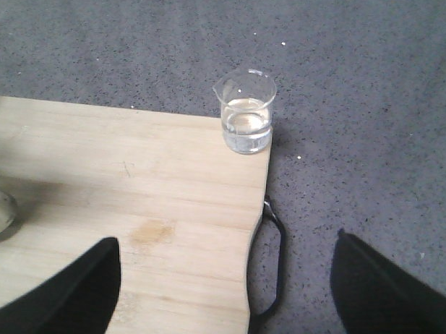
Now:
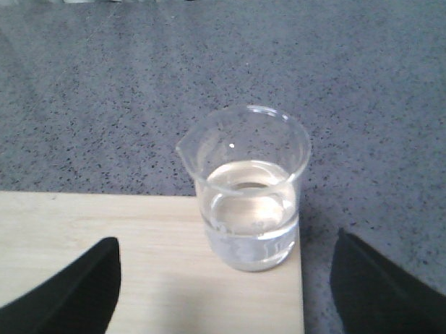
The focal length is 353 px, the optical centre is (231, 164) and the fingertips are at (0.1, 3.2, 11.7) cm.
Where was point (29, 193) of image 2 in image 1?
[122, 109]
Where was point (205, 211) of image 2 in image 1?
[224, 120]
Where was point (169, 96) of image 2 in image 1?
[200, 54]
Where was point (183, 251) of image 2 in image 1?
[210, 143]
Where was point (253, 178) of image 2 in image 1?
[250, 107]
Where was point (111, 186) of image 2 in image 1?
[166, 110]
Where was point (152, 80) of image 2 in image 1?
[188, 41]
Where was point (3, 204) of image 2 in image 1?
[109, 114]
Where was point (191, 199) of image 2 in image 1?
[214, 118]
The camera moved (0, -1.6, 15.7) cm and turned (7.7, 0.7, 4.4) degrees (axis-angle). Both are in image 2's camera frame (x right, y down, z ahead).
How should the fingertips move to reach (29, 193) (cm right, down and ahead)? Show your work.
Match in image 1: (122, 109)
Lens distortion: small
Corrected for the turn = (122, 109) rotated by (-7.7, -0.7, -4.4) degrees = (116, 165)
Disparity in x = 116 − 29 = 87 px
Pixels from centre = 116 − 231 = -115 px
Depth = (focal length × move right − pixels from centre × move ahead) / disparity = (353 × 0 − (-115) × 15.7) / 87 = (0 − (-1805.5)) / 87 = 1805.5 / 87 = 20.8 cm
Right of the camera = (x − centre x) × depth / focal length = (29 − 231) × 20.8 / 353 = -11.9 cm
Down from the camera = (y − centre y) × depth / focal length = (193 − 164) × 20.8 / 353 = 1.7 cm
From the fingertips = (right, down, depth) − fingertips = (-11.9, 1.7, 20.8) − (0.1, 3.2, 11.7) = (-12.0, -1.5, 9.1) cm
Between the fingers? no
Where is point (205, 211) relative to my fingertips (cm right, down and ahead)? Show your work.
Match in image 1: (224, 120)
Lens distortion: small
Corrected for the turn = (224, 120) rotated by (-7.7, -0.7, -4.4) degrees = (218, 168)
Disparity in y = 168 − 211 = -43 px
Pixels from centre = 168 − 164 = 4 px
Depth = (focal length × move down − pixels from centre × move ahead) / disparity = (353 × (-1.6) − 4 × 15.7) / (-43) = (-564.8 − 62.8) / (-43) = -627.6 / (-43) = 14.6 cm
Right of the camera = (x − centre x) × depth / focal length = (205 − 231) × 14.6 / 353 = -1.1 cm
Down from the camera = (y − centre y) × depth / focal length = (211 − 164) × 14.6 / 353 = 1.9 cm
From the fingertips = (right, down, depth) − fingertips = (-1.1, 1.9, 14.6) − (0.1, 3.2, 11.7) = (-1.2, -1.3, 2.9) cm
Between the fingers? no
